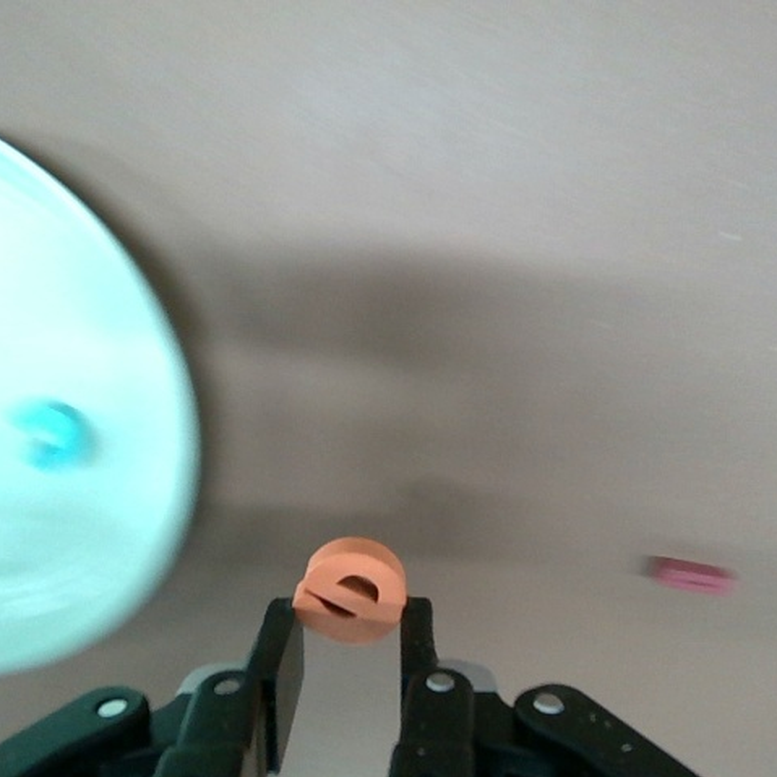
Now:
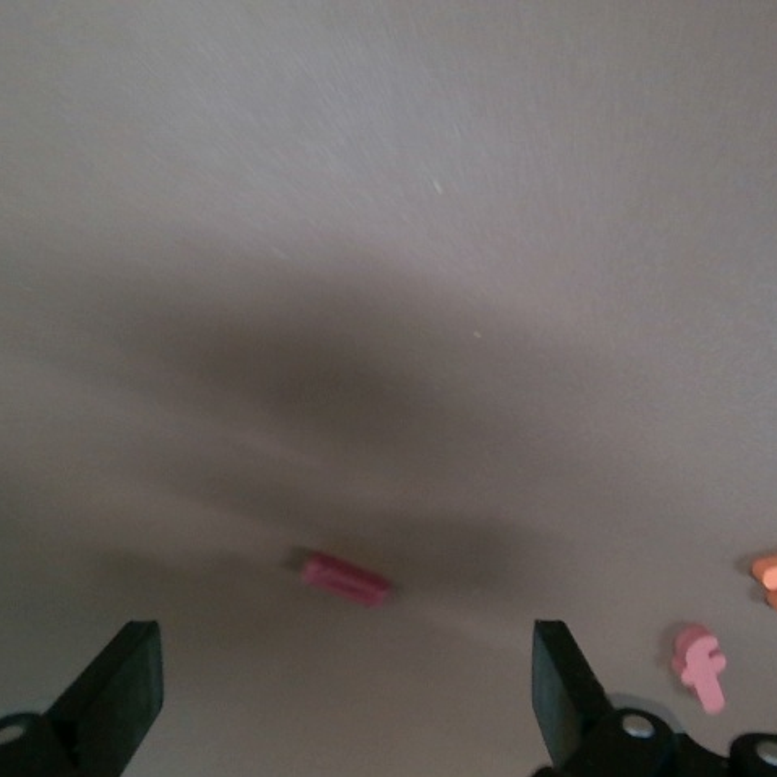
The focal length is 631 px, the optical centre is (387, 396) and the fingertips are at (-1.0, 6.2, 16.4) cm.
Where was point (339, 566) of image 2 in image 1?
[689, 567]
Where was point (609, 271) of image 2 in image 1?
out of view
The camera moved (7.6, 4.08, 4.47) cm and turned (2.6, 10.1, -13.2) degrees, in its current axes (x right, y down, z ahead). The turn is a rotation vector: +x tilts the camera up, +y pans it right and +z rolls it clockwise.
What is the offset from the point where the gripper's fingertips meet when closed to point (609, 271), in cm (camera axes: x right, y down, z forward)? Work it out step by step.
Match in image 1: out of view, so can't triangulate
Depth by eye ≈ 19.0 cm
Right of the camera = (x − centre x) × depth / focal length = (609 − 387) × 19.0 / 631 = 6.7 cm
Down from the camera = (y − centre y) × depth / focal length = (271 − 396) × 19.0 / 631 = -3.8 cm
From the fingertips = (right, down, depth) − fingertips = (6.7, -3.8, 19.0) − (-1.0, 6.2, 16.4) = (7.7, -10.0, 2.6) cm
Between the fingers? no
